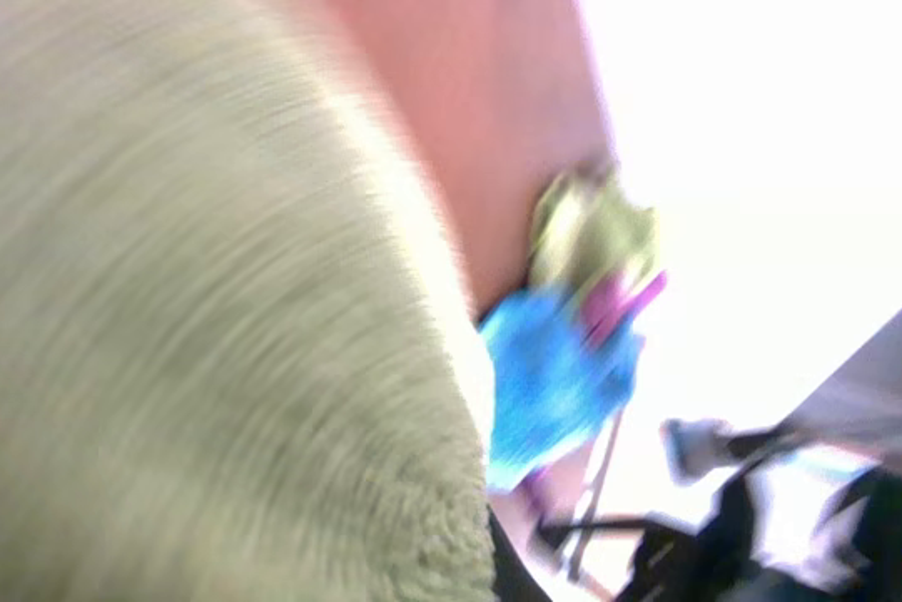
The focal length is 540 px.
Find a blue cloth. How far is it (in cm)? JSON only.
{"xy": [565, 382], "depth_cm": 47.6}
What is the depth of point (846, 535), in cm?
27.9
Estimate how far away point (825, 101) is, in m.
0.488
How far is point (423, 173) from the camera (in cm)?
29.4
